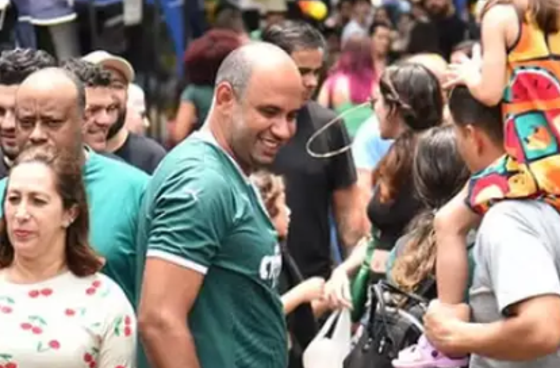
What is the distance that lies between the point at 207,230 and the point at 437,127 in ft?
11.6

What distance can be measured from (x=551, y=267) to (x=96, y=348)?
4.44 ft

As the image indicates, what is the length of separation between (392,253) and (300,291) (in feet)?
7.82

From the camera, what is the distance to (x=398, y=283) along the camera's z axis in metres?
14.0

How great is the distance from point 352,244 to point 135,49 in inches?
1266

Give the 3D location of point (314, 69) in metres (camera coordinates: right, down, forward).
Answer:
(0.14, -0.47, 18.25)

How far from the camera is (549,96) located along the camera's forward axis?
455 inches

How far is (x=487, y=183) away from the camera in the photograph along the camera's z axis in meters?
11.3

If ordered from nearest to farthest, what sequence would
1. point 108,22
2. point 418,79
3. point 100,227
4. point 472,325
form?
point 472,325 → point 100,227 → point 418,79 → point 108,22

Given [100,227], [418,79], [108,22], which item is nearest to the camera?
[100,227]

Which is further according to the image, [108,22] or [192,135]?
[108,22]

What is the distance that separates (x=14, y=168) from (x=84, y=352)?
2.35 ft

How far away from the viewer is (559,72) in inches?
458

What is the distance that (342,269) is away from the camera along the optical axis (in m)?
17.6

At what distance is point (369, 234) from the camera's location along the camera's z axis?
1721cm

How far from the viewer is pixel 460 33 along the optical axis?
4579cm

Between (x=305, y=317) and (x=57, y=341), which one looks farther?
(x=305, y=317)

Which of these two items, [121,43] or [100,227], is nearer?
[100,227]

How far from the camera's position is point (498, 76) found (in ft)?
37.5

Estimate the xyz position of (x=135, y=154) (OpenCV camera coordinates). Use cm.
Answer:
(-54, -11, 1660)

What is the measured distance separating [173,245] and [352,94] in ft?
69.2

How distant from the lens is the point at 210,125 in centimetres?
1192

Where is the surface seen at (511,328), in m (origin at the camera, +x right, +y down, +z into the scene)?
(0.55, 0.34, 10.70)
